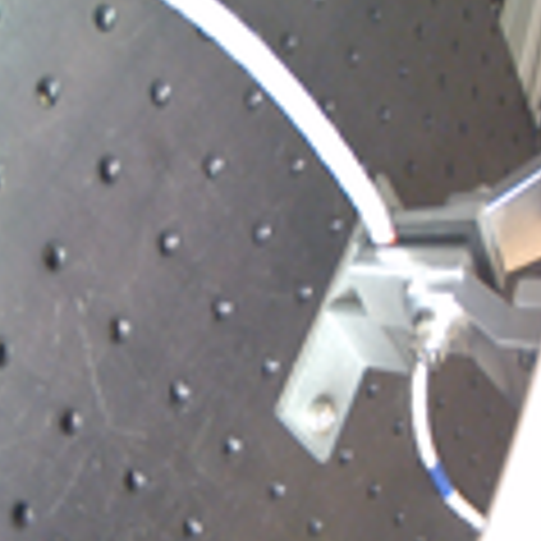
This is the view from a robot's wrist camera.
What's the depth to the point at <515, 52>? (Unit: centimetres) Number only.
35
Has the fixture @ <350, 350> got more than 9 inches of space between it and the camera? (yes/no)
no
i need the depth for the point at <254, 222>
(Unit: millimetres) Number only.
164
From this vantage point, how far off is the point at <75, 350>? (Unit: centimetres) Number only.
13
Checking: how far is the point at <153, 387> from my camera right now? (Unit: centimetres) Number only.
14
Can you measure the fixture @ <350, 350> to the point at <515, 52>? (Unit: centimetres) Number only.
28
